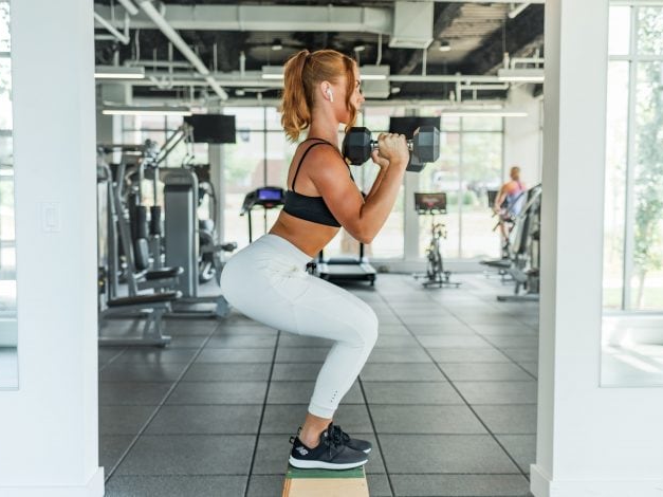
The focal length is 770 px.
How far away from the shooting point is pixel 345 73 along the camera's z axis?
94.4 inches

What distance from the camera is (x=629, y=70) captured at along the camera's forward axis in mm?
2896

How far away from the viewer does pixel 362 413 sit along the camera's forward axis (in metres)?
4.13

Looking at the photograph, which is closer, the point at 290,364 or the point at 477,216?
the point at 290,364

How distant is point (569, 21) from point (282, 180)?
41.9ft

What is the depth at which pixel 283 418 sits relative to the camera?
13.2 feet

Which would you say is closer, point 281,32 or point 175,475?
point 175,475

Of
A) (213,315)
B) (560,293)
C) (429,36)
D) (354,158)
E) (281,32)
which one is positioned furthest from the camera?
(281,32)

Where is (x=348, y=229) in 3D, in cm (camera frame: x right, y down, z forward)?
(5, -5, 223)

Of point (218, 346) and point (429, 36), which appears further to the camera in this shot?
point (429, 36)

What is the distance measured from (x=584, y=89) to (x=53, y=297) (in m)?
2.02

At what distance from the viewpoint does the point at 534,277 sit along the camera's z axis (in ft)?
30.5

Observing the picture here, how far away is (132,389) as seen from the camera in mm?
4695

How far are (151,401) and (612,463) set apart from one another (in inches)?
104

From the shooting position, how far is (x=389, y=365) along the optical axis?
5.45m

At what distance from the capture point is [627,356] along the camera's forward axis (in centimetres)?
280

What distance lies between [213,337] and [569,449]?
4.29 metres

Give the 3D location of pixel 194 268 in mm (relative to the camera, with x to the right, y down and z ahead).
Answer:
(-1516, 216, 8432)

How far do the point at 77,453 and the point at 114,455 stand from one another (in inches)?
29.0

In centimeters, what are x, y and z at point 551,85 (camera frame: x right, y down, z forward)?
(80, -60, 280)

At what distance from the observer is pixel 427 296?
32.7 feet

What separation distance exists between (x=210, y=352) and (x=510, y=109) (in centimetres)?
835

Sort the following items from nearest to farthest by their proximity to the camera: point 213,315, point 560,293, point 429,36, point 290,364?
point 560,293 → point 290,364 → point 213,315 → point 429,36
